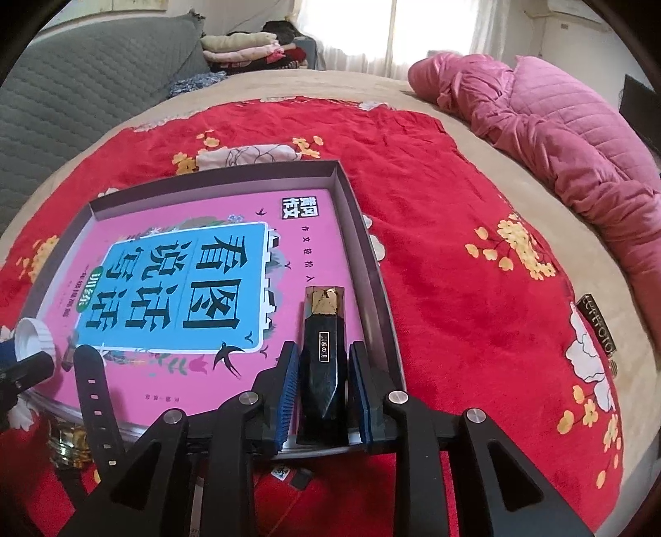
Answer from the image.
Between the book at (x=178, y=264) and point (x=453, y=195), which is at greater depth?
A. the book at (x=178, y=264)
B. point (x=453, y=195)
B
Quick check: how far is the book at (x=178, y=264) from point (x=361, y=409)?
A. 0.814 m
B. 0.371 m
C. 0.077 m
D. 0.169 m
D
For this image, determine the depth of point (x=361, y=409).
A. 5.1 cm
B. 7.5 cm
B
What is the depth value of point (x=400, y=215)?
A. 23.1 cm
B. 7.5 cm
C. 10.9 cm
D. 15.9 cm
A
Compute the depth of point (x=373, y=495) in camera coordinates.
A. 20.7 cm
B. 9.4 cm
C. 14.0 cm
B
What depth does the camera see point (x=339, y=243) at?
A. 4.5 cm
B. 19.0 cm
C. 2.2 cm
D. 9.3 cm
B
